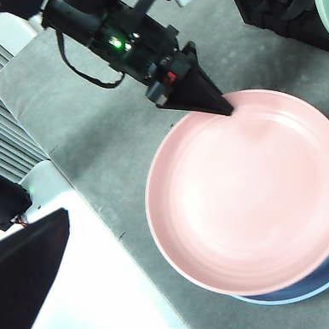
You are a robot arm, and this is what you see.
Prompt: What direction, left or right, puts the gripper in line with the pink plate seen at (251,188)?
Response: right

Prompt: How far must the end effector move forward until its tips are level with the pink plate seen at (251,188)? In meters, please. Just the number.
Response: 0.231

